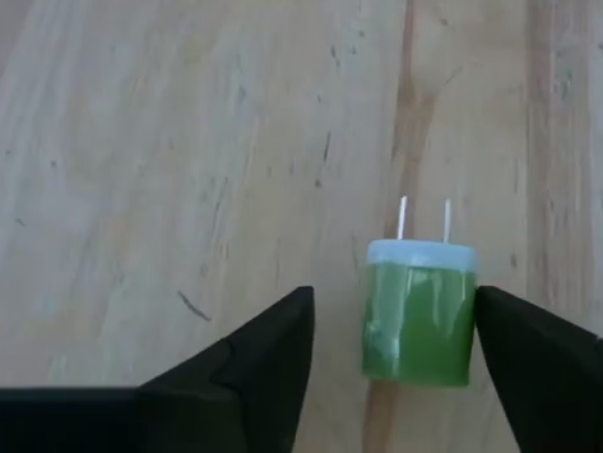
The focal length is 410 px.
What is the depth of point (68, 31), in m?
0.148
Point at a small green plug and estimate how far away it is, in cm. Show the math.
Location: (418, 318)
Edge pixels: (368, 288), (474, 295)
Span in pixels = √((474 − 368)² + (295 − 288)²) = 106 px
True span ≈ 2.5 cm
Depth = focal length × true span ÷ span in pixels = 410 × 2.5 ÷ 106 = 9.7 cm
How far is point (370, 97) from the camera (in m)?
0.145
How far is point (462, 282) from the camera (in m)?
0.098
